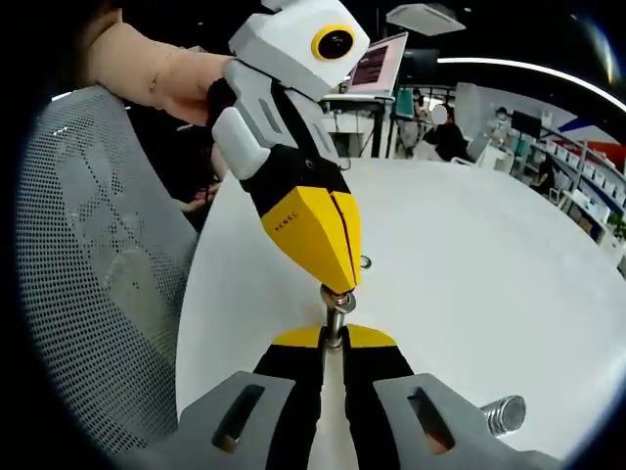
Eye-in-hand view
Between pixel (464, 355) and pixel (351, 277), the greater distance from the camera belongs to pixel (464, 355).
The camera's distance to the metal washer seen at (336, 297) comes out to ninety-four millimetres.
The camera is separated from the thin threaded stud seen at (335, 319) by one hundred six millimetres.
